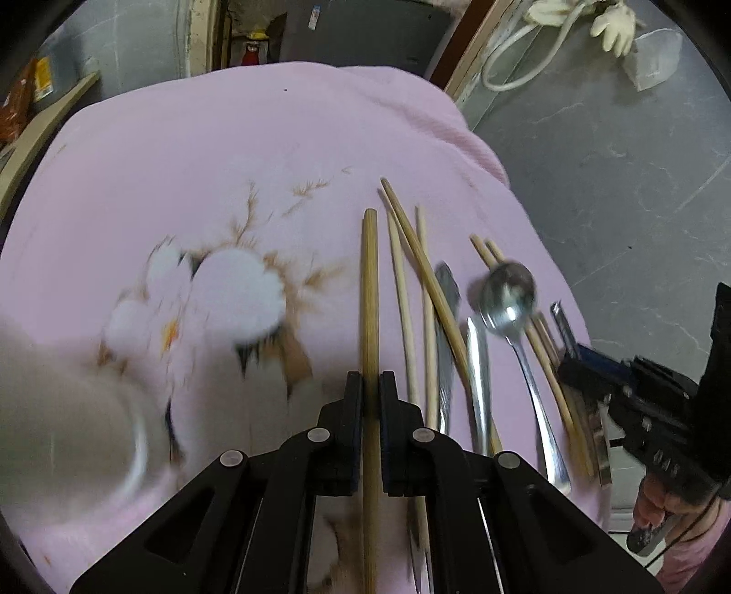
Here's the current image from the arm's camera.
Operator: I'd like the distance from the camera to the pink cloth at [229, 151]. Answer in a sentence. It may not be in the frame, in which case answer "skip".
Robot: It's 15.3 cm away.
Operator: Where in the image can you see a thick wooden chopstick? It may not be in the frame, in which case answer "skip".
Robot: [369, 293]
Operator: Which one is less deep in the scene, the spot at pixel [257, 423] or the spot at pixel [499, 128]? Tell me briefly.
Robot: Closer: the spot at pixel [257, 423]
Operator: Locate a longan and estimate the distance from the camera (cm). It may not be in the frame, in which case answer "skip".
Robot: skip
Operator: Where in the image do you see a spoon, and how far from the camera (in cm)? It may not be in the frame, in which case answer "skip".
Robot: [510, 290], 14.7 cm
